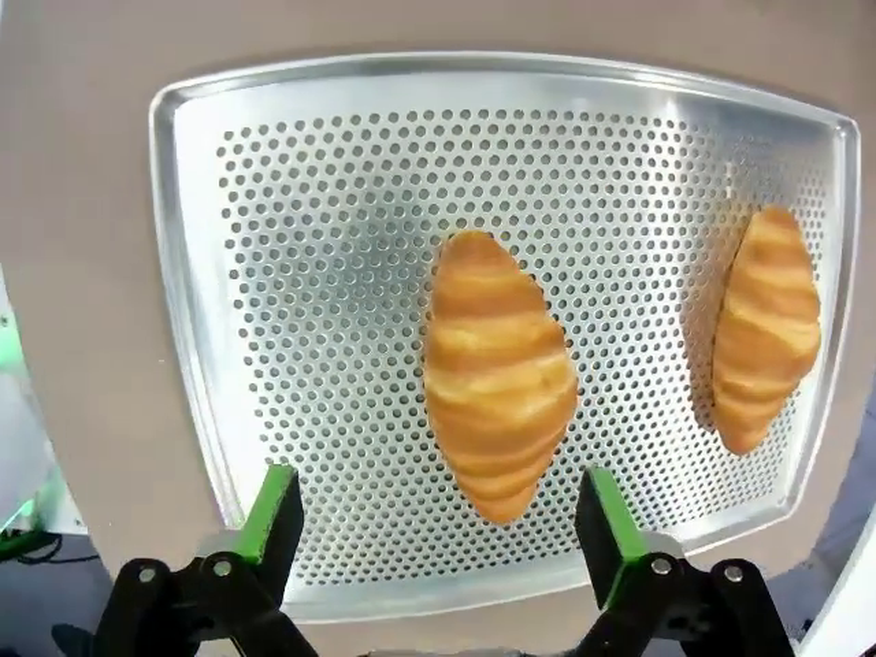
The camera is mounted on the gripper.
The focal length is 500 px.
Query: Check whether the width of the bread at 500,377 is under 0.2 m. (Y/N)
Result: Y.
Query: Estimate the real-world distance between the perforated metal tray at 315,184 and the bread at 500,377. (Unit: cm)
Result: Approximately 11.4 cm.
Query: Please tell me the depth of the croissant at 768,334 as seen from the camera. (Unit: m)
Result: About 0.214 m.
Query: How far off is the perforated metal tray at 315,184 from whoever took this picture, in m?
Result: Roughly 0.204 m from the viewpoint.
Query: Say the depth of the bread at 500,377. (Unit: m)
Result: The camera is 0.195 m from the bread at 500,377.
